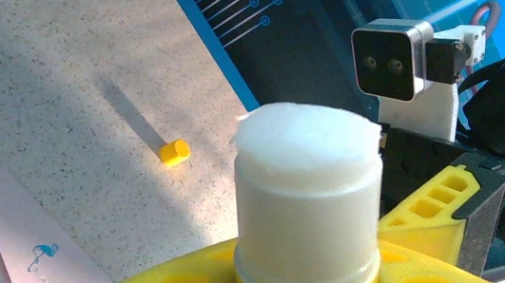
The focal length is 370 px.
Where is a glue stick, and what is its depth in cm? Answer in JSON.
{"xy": [307, 160], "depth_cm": 4.9}
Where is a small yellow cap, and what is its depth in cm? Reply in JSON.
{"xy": [174, 152], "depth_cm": 42.6}
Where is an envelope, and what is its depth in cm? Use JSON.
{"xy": [48, 277], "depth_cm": 27.8}
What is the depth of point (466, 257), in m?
0.14
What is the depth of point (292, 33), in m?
0.66
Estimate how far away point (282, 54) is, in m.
0.68
